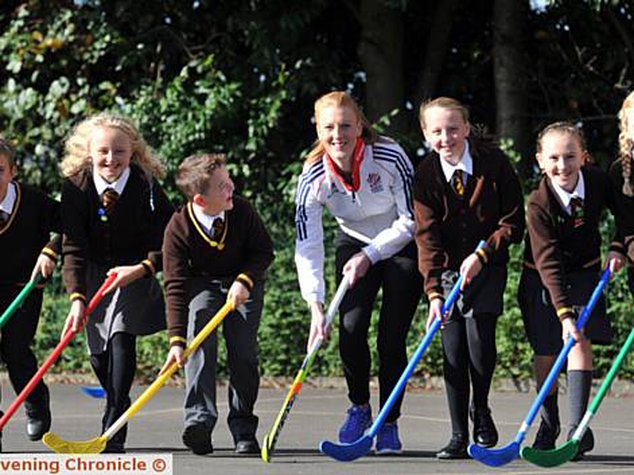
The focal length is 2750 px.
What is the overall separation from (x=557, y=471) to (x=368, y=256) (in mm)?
1657

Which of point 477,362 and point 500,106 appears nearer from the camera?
point 477,362

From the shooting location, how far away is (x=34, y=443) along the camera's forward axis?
12940mm

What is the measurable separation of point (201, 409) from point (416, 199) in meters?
1.33

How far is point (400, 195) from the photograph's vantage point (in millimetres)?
12429

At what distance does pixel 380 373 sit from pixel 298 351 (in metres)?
9.36

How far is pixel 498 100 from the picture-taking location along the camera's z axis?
2517 centimetres

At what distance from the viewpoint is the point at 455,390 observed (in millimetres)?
12014

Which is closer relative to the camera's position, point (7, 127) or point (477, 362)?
point (477, 362)

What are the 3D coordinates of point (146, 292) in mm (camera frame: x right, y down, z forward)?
(-780, 252, 12564)

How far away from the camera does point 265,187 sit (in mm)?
25517

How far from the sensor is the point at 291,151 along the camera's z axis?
2639 cm

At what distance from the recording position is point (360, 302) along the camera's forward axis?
40.6 feet

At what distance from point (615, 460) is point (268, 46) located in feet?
41.6

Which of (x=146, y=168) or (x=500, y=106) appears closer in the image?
(x=146, y=168)

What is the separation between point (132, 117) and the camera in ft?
81.6

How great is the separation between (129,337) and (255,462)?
3.42 feet

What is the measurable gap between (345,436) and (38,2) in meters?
14.4

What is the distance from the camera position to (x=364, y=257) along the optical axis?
12218 mm

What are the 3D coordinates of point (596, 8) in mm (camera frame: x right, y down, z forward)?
(2293, -1874, 22542)

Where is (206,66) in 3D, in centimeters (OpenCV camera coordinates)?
(-101, -156, 2510)
